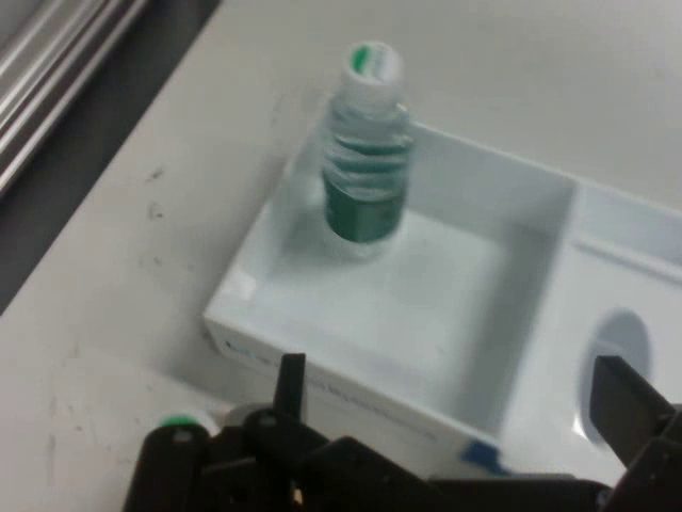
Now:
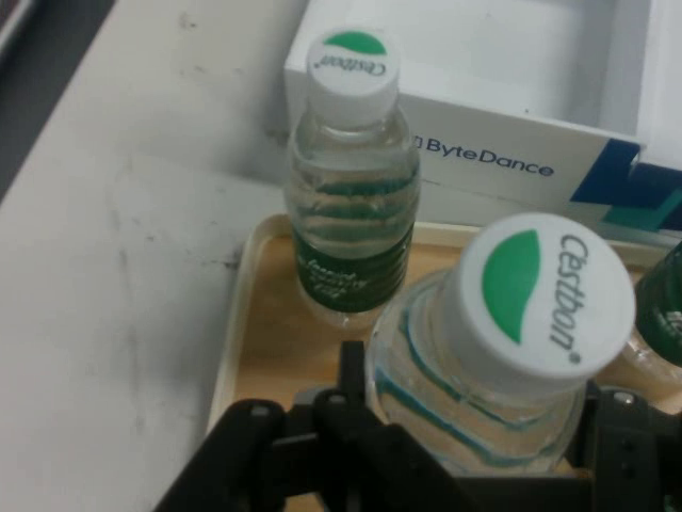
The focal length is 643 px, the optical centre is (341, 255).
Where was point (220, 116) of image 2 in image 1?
[166, 312]
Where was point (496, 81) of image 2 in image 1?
[420, 313]
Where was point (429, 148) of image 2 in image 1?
[331, 392]
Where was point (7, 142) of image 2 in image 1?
out of view
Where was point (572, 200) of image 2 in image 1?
[455, 459]
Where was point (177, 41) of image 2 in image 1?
[145, 229]
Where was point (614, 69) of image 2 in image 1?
[523, 330]
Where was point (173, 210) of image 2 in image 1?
[104, 403]
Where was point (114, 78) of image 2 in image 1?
[83, 260]
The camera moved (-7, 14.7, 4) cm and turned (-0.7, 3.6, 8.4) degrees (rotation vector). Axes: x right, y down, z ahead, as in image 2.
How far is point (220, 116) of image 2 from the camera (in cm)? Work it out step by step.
Match in image 1: (166, 312)
Lens distortion: small
Without the rotation = (166, 312) rotated by (0.7, -3.6, -8.4) degrees = (132, 333)
Shift in y = 333 - 116 = 217 px
Pixels from centre = 333 - 255 = 78 px
Depth = (focal length · move down - pixels from centre · move ahead) / shift = (643 · 14.7 - 78 · 4) / 217 = (9452.1 - 312) / 217 = 9140.1 / 217 = 42.1 cm
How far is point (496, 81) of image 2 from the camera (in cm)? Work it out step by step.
Match in image 1: (420, 313)
Lens distortion: small
Without the rotation = (420, 313) rotated by (0.7, -3.6, -8.4) degrees = (386, 296)
Shift in y = 296 - 81 = 215 px
Pixels from centre = 296 - 255 = 41 px
Depth = (focal length · move down - pixels from centre · move ahead) / shift = (643 · 14.7 - 41 · 4) / 215 = (9452.1 - 164) / 215 = 9288.1 / 215 = 43.2 cm
